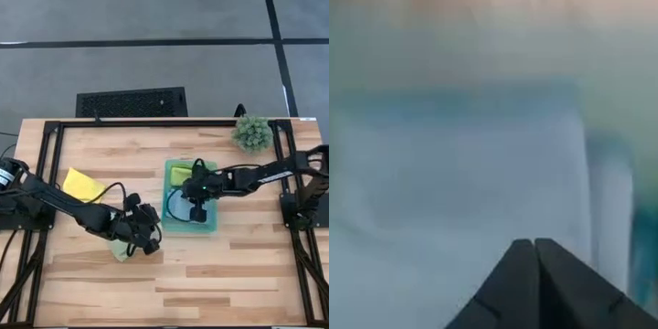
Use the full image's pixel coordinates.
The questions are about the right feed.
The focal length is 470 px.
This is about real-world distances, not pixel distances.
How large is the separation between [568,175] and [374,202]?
6.4 centimetres

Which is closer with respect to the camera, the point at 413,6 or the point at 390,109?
the point at 390,109

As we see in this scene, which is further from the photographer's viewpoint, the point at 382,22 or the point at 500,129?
the point at 382,22

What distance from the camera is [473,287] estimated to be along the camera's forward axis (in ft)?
0.47

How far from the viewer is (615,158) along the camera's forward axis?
0.547ft

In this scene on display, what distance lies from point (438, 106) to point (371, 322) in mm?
78

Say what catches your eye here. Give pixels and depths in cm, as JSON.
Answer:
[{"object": "light blue towel", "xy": [451, 203], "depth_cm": 15.3}]

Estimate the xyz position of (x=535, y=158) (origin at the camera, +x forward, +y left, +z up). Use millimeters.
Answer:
(157, -14, 2)

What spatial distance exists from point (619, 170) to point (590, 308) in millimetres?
95

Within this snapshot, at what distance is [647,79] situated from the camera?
0.18 m

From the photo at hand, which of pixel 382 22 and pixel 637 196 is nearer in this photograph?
pixel 637 196

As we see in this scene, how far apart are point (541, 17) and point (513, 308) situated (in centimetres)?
14.8

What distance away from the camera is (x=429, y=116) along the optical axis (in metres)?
0.17

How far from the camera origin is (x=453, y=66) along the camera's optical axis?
0.597ft

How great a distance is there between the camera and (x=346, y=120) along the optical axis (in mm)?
165

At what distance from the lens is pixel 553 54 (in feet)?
0.61

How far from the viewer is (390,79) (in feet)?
0.58

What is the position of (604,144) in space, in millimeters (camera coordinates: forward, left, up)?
(171, -40, 7)
